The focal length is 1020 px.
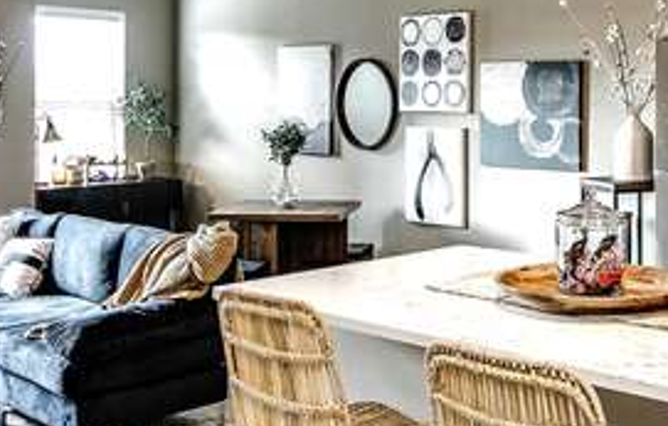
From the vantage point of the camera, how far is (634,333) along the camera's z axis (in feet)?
6.85

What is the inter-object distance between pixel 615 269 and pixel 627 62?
315cm

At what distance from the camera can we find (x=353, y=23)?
23.2ft

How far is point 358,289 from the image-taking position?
270cm

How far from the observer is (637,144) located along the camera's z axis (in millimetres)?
4586

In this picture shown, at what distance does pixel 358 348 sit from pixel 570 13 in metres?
3.35

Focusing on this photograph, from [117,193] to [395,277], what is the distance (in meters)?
5.37

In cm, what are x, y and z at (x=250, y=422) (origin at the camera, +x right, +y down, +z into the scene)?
(-18, 47, 231)

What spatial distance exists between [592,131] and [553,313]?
336 cm

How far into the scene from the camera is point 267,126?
309 inches

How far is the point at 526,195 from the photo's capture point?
19.2 ft

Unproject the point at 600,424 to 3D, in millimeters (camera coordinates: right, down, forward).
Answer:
(407, 325, 1517)

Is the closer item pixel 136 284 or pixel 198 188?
pixel 136 284

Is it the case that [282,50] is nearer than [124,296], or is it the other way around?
[124,296]

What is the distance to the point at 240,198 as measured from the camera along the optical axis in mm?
8220

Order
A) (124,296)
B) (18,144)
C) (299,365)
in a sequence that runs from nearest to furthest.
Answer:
(299,365) < (124,296) < (18,144)

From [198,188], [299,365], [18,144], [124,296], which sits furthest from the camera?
[198,188]

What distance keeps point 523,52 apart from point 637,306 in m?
3.77

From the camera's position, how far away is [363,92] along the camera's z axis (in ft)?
22.9

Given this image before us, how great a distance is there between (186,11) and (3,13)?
1858 mm

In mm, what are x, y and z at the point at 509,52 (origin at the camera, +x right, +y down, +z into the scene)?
(1013, -921, 5912)

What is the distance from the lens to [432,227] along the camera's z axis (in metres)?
6.44

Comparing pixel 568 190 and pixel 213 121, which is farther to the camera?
pixel 213 121
